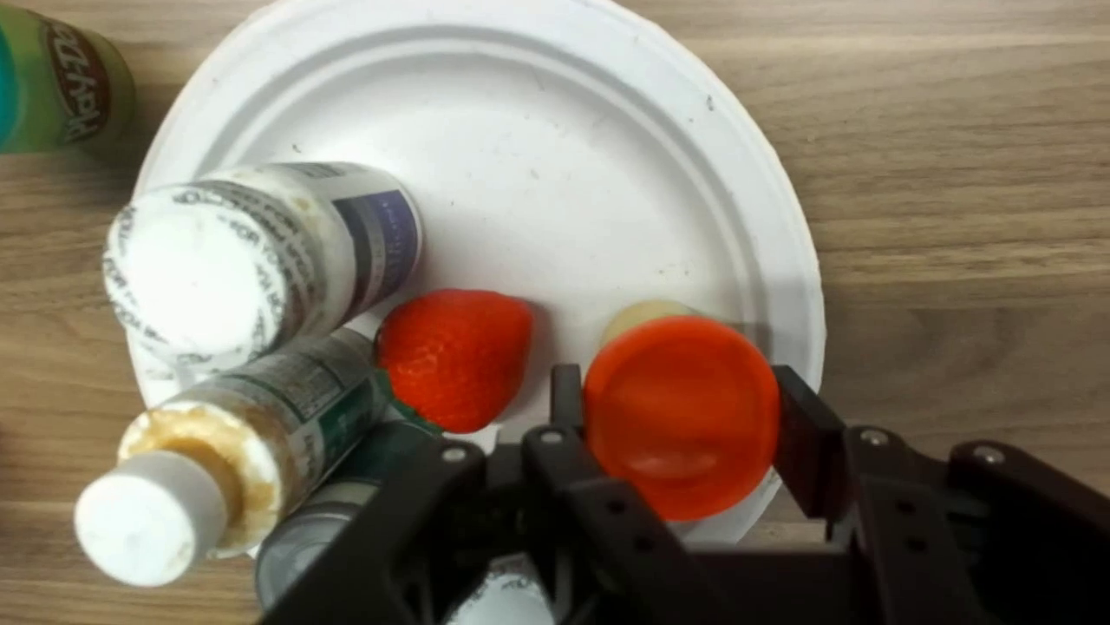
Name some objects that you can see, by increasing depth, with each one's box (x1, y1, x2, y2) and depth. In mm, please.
- white capped bottle: [102, 163, 423, 378]; 128 mm
- white capped bottle: [75, 329, 391, 587]; 139 mm
- red strawberry: [377, 290, 532, 433]; 174 mm
- green Play-Doh can: [0, 5, 135, 153]; 177 mm
- white paper plate: [136, 0, 825, 432]; 195 mm

